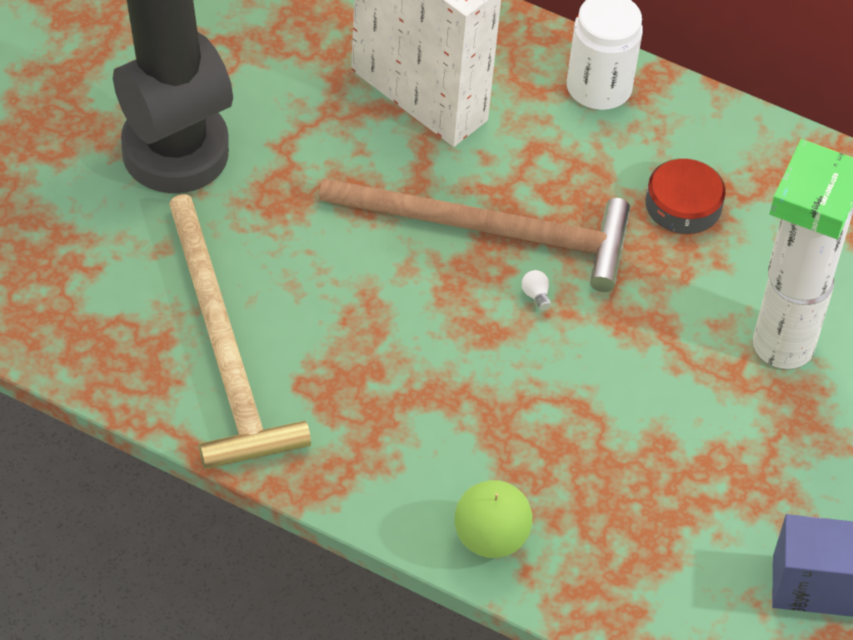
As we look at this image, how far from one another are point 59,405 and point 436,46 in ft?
1.835

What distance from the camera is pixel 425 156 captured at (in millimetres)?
2859

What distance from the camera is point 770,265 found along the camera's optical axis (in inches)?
102.78

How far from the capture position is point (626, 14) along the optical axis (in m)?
2.837

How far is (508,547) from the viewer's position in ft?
8.255

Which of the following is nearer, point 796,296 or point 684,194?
point 796,296

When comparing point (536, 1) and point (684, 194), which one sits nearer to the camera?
point (684, 194)

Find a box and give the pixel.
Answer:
(815,190)

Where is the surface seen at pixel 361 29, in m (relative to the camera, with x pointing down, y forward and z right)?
(-0.322, 2.860, -0.072)

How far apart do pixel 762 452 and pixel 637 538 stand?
0.172 m

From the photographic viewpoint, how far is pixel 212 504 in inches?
140.99

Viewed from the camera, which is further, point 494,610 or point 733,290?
point 733,290

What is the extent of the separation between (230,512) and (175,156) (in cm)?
90.1

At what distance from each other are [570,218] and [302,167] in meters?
0.300

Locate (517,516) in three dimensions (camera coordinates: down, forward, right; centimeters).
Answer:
(19.1, 251.2, 8.9)

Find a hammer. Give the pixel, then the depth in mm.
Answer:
(499, 223), 2778 mm

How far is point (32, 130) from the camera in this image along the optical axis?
2851 mm

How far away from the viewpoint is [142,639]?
11.319ft

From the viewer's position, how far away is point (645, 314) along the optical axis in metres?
2.745
